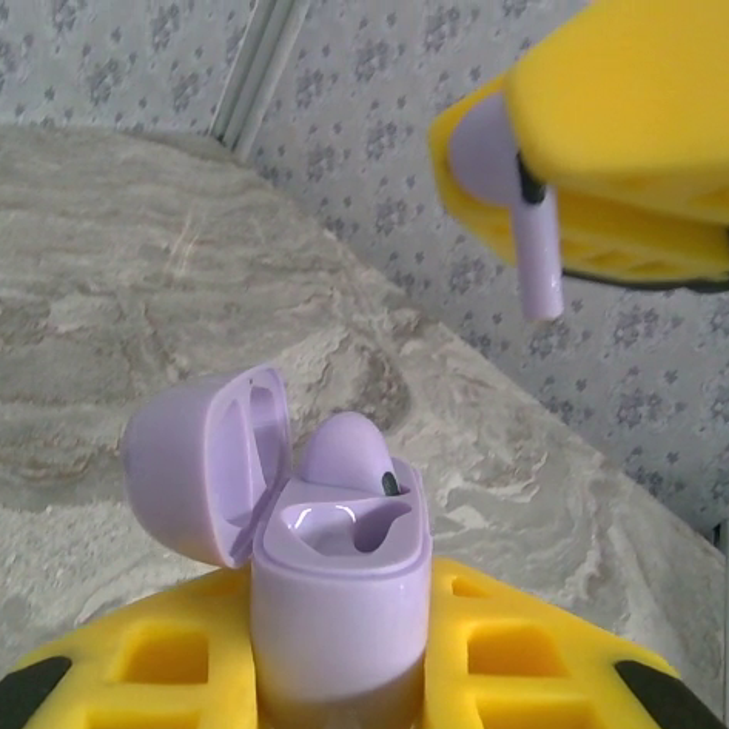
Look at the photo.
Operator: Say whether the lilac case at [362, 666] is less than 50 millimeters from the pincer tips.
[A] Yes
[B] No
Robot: [A] Yes
